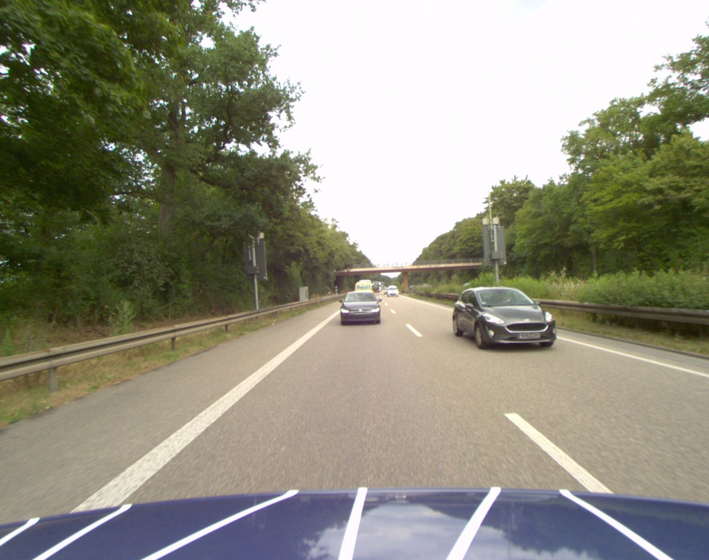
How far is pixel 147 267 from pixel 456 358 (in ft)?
41.6

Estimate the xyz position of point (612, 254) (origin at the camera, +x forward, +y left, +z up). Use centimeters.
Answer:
(3847, -2564, 252)

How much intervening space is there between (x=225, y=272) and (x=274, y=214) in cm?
511

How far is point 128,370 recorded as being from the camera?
27.8 feet

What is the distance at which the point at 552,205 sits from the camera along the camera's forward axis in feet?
137

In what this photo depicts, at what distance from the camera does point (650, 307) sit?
366 inches

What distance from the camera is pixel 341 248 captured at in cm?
6218

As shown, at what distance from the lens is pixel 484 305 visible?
11.3 m

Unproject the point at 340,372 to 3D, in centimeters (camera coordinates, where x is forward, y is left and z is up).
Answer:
(788, 28, -186)

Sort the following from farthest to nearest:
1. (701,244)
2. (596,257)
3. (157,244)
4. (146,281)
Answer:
1. (596,257)
2. (701,244)
3. (157,244)
4. (146,281)

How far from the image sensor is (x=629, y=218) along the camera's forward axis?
109 ft

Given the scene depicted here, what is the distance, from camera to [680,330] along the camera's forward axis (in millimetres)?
8661

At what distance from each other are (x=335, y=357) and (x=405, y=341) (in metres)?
2.79

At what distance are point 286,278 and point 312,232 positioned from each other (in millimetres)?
5770

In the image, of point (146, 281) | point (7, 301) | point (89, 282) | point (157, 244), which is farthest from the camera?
point (157, 244)

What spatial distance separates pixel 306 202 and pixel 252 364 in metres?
33.4

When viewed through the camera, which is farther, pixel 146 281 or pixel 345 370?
pixel 146 281

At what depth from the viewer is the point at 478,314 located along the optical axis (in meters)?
10.6

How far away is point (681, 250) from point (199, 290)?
117 feet

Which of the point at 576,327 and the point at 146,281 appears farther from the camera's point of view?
the point at 146,281

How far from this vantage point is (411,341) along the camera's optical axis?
11.5 metres

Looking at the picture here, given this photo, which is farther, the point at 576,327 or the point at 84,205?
the point at 576,327

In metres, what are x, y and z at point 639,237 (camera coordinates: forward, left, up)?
(33.22, -24.43, 3.66)
